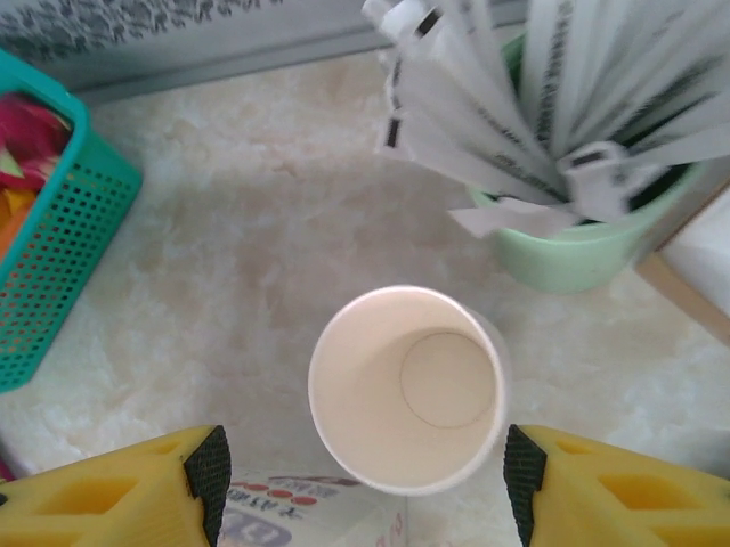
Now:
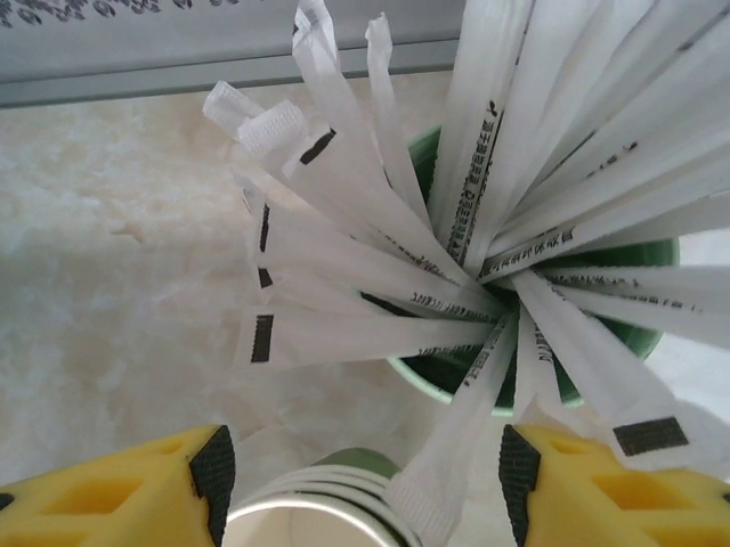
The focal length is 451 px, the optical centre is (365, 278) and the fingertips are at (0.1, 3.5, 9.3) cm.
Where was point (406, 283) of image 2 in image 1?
[494, 144]
